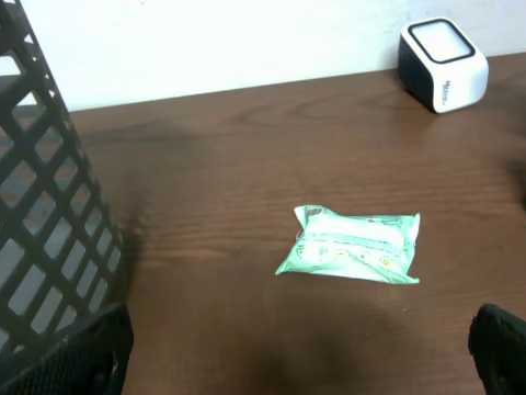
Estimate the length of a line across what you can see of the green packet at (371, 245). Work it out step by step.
Actual span: about 10.9 cm
Opposite edges: (297, 239), (415, 249)
Span in pixels = sqrt((415 - 297)^2 + (249 - 239)^2) = 118 px
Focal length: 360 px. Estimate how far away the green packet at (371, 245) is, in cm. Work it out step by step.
Depth = focal length * actual span / span in pixels = 360 * 10.9 / 118 = 33.3 cm
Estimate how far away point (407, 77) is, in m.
0.518
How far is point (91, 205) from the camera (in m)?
0.259
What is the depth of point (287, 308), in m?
0.303
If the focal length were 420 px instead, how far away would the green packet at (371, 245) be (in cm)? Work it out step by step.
Depth = focal length * actual span / span in pixels = 420 * 10.9 / 118 = 38.8 cm
